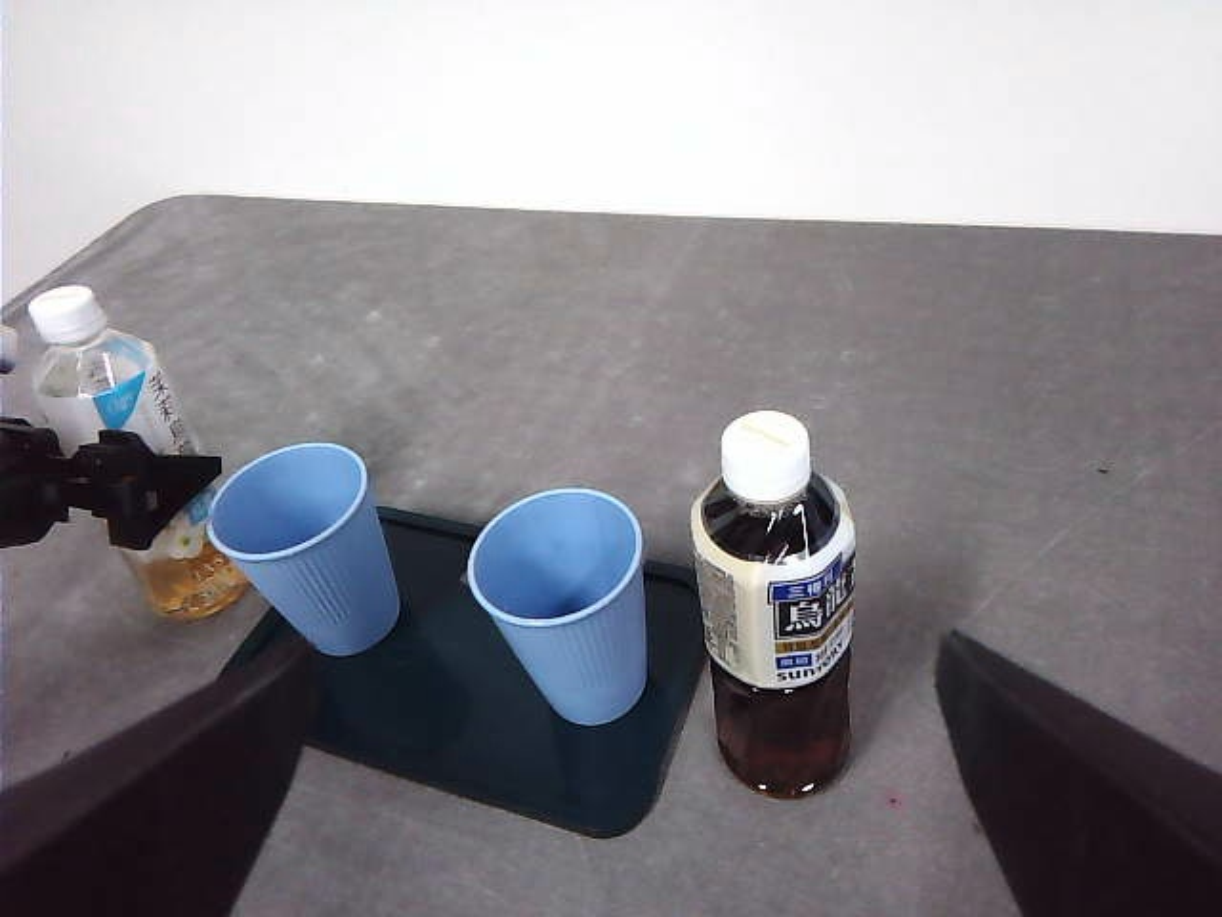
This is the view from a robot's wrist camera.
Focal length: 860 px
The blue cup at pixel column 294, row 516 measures 7.5cm across.
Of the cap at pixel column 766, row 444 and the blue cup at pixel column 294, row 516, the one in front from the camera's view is the cap.
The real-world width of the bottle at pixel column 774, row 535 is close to 5.9cm.
